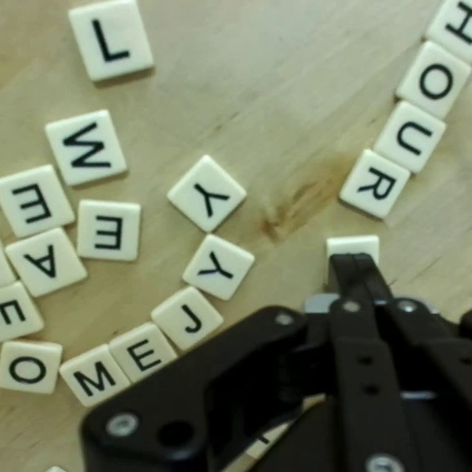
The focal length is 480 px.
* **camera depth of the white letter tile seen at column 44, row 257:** 15.2 cm.
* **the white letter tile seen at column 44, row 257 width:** 1.9 cm.
